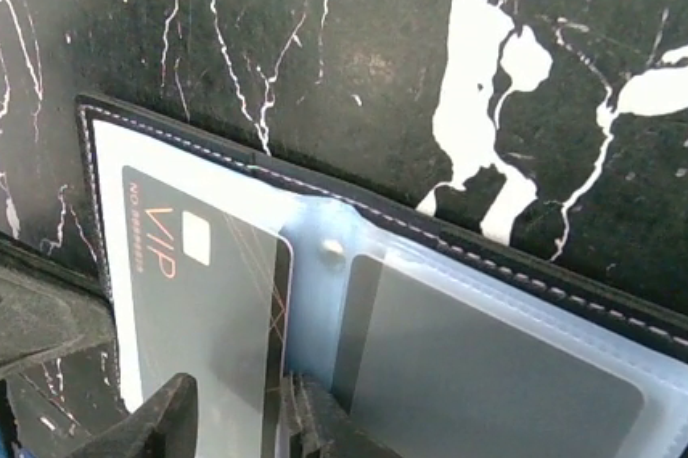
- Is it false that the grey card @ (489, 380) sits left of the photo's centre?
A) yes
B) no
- A
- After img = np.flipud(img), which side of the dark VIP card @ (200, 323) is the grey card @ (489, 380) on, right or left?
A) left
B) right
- B
